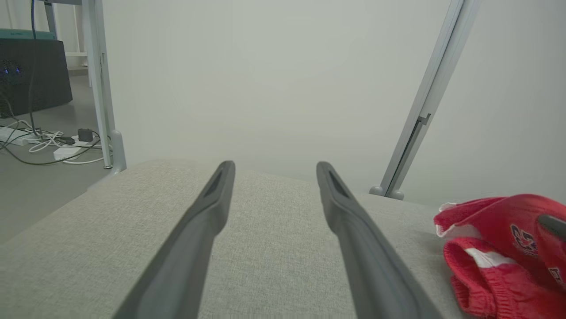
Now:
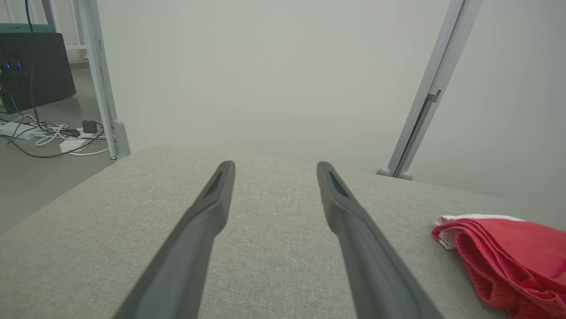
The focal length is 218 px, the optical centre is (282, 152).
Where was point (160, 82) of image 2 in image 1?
[161, 95]
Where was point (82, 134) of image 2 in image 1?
[77, 142]
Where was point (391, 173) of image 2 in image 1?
[383, 193]
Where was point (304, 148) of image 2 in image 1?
[299, 164]
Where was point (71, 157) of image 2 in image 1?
[65, 166]
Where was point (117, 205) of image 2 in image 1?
[118, 220]
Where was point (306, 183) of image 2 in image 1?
[302, 201]
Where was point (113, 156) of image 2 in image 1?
[107, 165]
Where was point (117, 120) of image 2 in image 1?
[115, 131]
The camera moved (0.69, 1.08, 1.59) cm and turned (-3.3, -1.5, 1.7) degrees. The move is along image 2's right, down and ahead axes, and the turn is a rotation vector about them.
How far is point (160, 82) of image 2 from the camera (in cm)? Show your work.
In image 1: (161, 95)
Lens distortion: small
Without the rotation = (161, 95) rotated by (3.3, 1.5, -1.7) degrees = (165, 86)
Shift in x = 165 − 160 = 5 px, too small to triangulate
Estimated depth ≈ 71.9 cm
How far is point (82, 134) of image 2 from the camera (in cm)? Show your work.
In image 1: (77, 142)
Lens distortion: too large to triangulate
Estimated depth ≈ 116.6 cm
